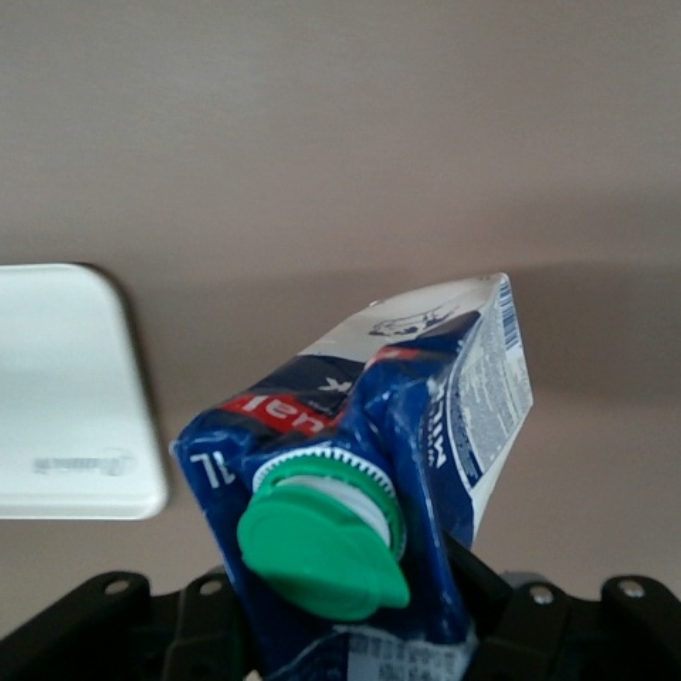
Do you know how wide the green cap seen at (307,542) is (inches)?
Close to 1.3 inches.

